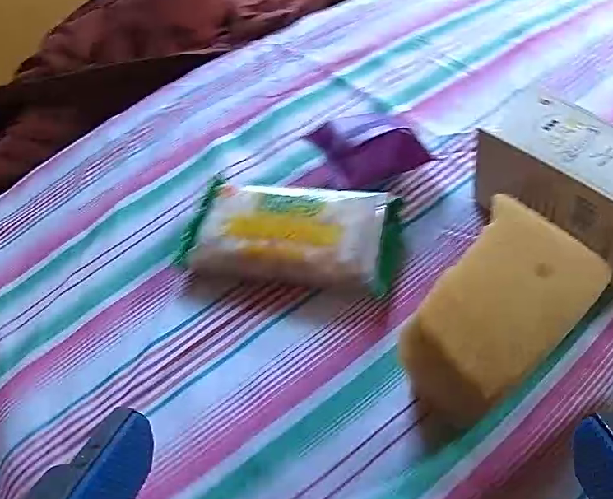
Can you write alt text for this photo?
A few small household items lie on a striped cloth, with gripper tips at the bottom edge.

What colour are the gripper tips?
The gripper tips are blue.

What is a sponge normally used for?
Cleaning and wiping surfaces

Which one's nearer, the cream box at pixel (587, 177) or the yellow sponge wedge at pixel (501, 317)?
the yellow sponge wedge

